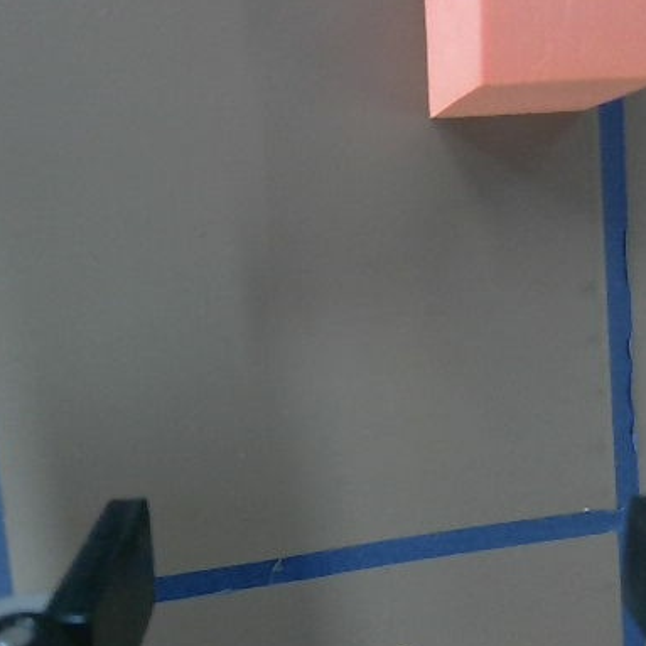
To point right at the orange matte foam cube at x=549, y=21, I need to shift five centimetres to the right and eleven centimetres up.
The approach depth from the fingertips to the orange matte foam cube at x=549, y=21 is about ten centimetres.
